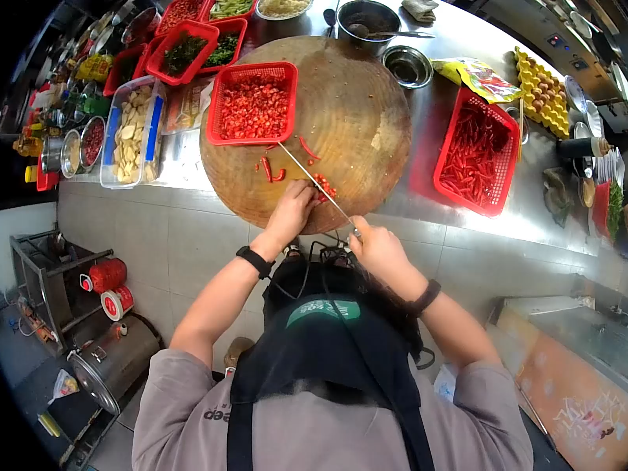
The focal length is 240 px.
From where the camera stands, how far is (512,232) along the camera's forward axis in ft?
1.898

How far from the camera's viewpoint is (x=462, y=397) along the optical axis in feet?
0.724

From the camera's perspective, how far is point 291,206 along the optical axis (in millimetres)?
424

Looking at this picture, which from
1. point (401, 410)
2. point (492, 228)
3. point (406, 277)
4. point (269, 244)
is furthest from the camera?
point (492, 228)

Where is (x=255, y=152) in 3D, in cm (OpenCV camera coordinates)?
(-12.7, -17.5, 48.2)

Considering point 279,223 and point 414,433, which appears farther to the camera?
point 279,223

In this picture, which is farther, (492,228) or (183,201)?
(183,201)

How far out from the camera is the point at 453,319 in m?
0.314

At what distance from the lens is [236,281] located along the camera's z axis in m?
0.373

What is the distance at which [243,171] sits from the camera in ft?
1.592

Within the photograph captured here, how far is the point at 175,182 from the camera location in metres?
0.578

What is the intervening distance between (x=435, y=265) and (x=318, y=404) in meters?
1.513

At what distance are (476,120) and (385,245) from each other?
44.3cm

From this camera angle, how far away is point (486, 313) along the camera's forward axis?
1.524m

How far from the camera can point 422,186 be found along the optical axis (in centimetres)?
62.0

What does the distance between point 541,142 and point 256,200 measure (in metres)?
0.972

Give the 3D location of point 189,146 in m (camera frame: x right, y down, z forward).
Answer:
(-0.344, -0.238, 0.560)

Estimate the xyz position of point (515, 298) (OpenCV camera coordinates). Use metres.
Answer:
(1.630, 0.529, 1.412)

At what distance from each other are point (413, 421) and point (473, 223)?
1.890ft

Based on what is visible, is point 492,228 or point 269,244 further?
point 492,228

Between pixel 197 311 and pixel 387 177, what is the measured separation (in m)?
0.436

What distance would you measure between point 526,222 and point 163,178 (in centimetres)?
115.0

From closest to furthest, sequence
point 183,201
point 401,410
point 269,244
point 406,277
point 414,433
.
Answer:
point 414,433
point 401,410
point 406,277
point 269,244
point 183,201
